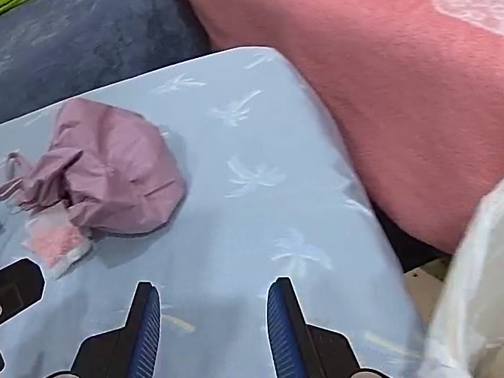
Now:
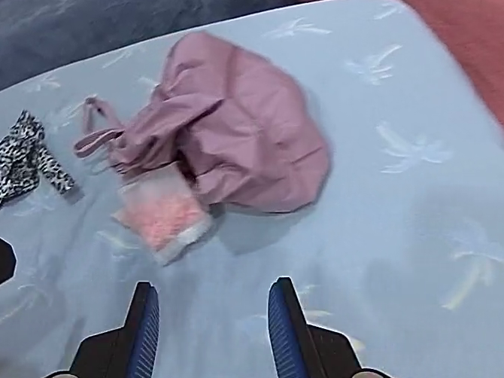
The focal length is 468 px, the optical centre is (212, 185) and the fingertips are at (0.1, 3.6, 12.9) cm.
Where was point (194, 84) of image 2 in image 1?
[72, 139]
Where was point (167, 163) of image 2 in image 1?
[57, 201]
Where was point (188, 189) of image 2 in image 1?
[69, 219]
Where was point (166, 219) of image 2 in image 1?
[56, 243]
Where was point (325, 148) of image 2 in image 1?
[179, 181]
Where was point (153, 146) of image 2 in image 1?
[42, 188]
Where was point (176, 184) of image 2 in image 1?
[63, 216]
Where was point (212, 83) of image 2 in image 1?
[86, 138]
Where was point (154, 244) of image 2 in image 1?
[48, 262]
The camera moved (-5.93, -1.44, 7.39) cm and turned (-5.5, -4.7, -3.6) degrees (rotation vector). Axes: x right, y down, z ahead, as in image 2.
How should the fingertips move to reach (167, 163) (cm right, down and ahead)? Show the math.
Match in image 1: (57, 201)
Lens distortion: too large to triangulate
Estimated depth: about 25.7 cm
Right of the camera = (x - centre x) * depth / focal length = (167 - 212) * 25.7 / 468 = -2.5 cm
Down from the camera = (y - centre y) * depth / focal length = (163 - 185) * 25.7 / 468 = -1.2 cm
Offset = (right, down, depth) - fingertips = (-2.5, -1.2, 25.7) - (0.1, 3.6, 12.9) = (-2.6, -4.8, 12.8) cm
Would the fingertips close on that exact spot? no
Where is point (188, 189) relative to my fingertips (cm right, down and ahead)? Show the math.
Match in image 1: (69, 219)
Lens distortion: too large to triangulate
Estimated depth: about 24.7 cm
Right of the camera = (x - centre x) * depth / focal length = (188 - 212) * 24.7 / 468 = -1.3 cm
Down from the camera = (y - centre y) * depth / focal length = (189 - 185) * 24.7 / 468 = 0.2 cm
Offset = (right, down, depth) - fingertips = (-1.3, 0.2, 24.7) - (0.1, 3.6, 12.9) = (-1.4, -3.4, 11.8) cm
Would the fingertips close on that exact spot? no
